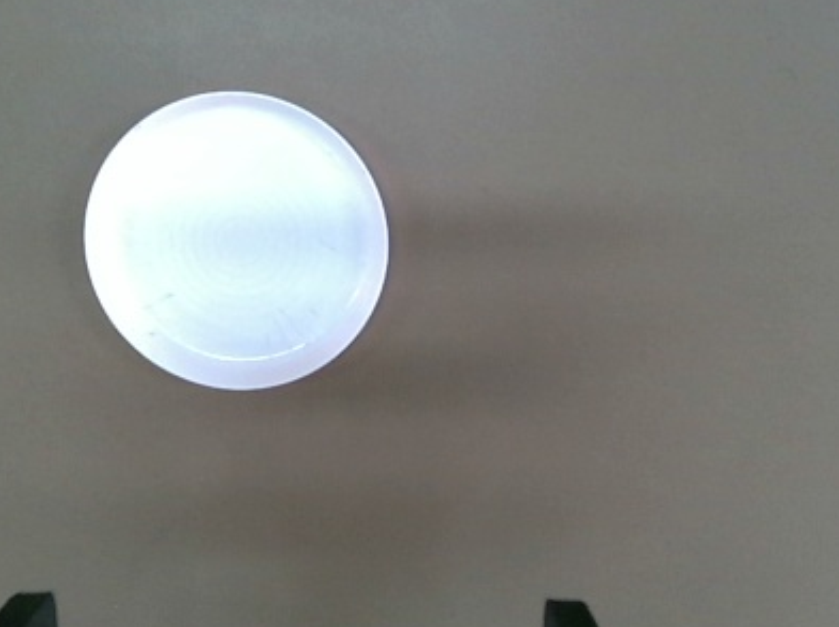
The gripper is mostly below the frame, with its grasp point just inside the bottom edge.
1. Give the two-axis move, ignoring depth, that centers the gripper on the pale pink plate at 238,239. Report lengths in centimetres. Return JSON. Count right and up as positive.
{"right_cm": -6.3, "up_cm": 6.8}
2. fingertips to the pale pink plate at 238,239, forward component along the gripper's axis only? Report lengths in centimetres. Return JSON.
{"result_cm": 36.7}
